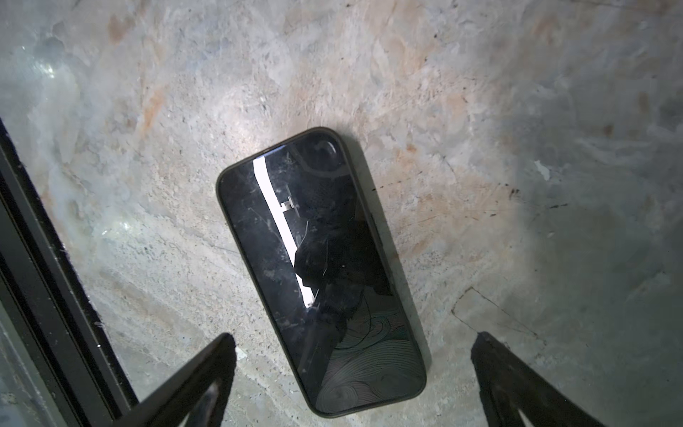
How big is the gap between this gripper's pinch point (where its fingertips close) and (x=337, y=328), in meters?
0.045

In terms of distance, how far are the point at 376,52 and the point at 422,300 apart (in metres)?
0.127

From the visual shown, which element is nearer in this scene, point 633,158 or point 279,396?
point 633,158

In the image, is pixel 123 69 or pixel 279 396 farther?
pixel 279 396

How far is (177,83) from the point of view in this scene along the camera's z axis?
133 millimetres

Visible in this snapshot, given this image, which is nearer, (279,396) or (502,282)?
(502,282)

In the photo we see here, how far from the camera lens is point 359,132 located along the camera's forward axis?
0.419 feet

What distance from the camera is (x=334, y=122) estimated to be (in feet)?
0.421

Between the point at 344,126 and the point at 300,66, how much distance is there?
0.037 meters

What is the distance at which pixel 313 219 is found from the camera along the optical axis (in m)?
0.128

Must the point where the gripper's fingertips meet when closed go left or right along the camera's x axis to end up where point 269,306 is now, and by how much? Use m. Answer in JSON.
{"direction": "left", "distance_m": 0.046}

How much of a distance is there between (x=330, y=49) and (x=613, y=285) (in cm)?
18.7

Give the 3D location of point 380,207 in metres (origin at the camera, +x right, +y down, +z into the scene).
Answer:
(0.017, -0.002, 0.133)

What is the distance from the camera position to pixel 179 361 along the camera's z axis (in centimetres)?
16.1

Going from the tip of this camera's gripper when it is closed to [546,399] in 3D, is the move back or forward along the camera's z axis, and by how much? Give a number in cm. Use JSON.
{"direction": "back", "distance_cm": 3.1}

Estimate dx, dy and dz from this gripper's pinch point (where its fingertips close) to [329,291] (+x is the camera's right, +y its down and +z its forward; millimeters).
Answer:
(-11, -8, 40)

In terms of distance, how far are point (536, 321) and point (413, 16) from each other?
6.43 inches

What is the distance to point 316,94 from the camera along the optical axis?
0.127m

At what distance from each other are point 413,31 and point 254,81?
8.5cm

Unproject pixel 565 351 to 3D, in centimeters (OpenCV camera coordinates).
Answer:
(11.9, 7.4, 13.4)

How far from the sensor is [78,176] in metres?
0.147

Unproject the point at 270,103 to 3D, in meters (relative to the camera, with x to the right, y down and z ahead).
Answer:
(-0.044, -0.054, 0.130)

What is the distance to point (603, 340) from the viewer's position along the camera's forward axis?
13.1 centimetres

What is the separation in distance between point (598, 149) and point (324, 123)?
0.446ft

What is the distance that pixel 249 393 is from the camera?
6.29 inches
